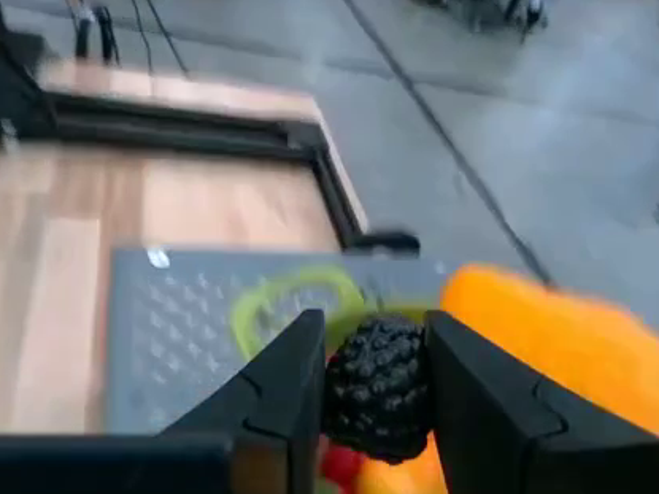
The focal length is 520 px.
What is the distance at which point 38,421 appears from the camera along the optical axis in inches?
12.77

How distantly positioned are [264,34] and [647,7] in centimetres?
521.6

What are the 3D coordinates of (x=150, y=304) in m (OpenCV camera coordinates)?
(-0.086, 0.027, 0.248)

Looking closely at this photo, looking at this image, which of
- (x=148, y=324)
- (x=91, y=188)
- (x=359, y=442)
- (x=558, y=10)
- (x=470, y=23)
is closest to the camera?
(x=359, y=442)

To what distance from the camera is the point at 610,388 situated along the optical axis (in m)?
0.131

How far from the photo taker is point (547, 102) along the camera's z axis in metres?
3.803

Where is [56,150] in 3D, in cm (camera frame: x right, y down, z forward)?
(-27.4, -9.7, 51.3)

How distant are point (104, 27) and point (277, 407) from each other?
4.826ft

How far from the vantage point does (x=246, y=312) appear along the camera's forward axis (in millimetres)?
261

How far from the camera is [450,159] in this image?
2.708 meters

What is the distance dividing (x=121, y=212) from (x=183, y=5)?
314.9cm

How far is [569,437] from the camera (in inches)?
2.30

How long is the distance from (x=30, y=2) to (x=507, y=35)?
4.030m

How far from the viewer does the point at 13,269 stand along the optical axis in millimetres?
398

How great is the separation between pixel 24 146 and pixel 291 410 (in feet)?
1.773

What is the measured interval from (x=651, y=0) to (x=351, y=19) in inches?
169.29

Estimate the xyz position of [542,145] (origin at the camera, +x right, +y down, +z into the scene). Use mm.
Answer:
(1321, -631, 3203)

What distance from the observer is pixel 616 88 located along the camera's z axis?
4630 millimetres

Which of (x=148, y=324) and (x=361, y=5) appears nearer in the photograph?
(x=148, y=324)

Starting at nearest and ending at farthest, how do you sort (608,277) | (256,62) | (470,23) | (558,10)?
1. (608,277)
2. (256,62)
3. (470,23)
4. (558,10)

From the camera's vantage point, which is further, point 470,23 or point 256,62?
point 470,23

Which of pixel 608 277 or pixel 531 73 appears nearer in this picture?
pixel 608 277

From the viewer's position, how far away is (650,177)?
3342mm
